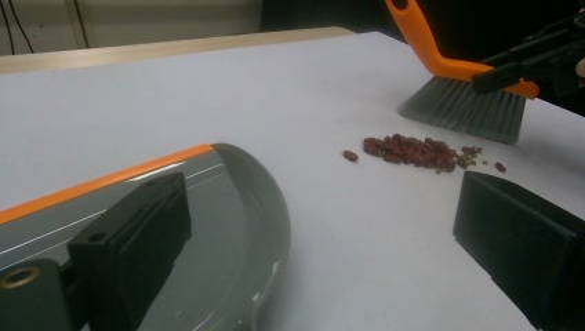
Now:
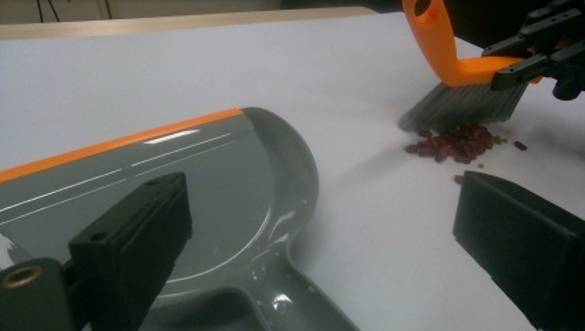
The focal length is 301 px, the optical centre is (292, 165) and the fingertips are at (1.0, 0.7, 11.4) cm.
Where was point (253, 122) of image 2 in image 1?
[223, 158]
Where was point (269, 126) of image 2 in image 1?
[239, 163]
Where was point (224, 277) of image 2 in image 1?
out of view
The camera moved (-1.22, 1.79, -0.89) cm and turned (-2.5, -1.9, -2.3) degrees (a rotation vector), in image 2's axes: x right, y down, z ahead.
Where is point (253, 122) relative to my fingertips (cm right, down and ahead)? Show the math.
In image 1: (223, 158)
Lens distortion: small, but the point shifts too little to triangulate reliably
Depth by eye: about 25.0 cm
Right of the camera = (x - centre x) * depth / focal length = (253 - 292) * 25.0 / 301 = -3.2 cm
Down from the camera = (y - centre y) * depth / focal length = (122 - 165) * 25.0 / 301 = -3.6 cm
From the fingertips = (right, down, depth) - fingertips = (-3.2, -3.6, 25.0) - (1.0, 0.7, 11.4) = (-4.2, -4.3, 13.6) cm
If I closed now, would that point be between the fingertips? no
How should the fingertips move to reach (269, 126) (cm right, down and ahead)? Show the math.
In image 1: (239, 163)
Lens distortion: small
Without the rotation = (239, 163) rotated by (2.5, 1.9, 2.3) degrees = (250, 148)
Parallax in y = 148 - 126 = 22 px
Pixels from centre = 148 - 165 = -17 px
Depth = (focal length * move down - pixels from centre * move ahead) / parallax = (301 * 1.79 - (-17) * (-0.89)) / 22 = (538.79 - 15.13) / 22 = 523.66 / 22 = 23.8 cm
Right of the camera = (x - centre x) * depth / focal length = (269 - 292) * 23.8 / 301 = -1.8 cm
Down from the camera = (y - centre y) * depth / focal length = (126 - 165) * 23.8 / 301 = -3.1 cm
From the fingertips = (right, down, depth) - fingertips = (-1.8, -3.1, 23.8) - (1.0, 0.7, 11.4) = (-2.8, -3.8, 12.4) cm
If I closed now, would that point be between the fingertips? no
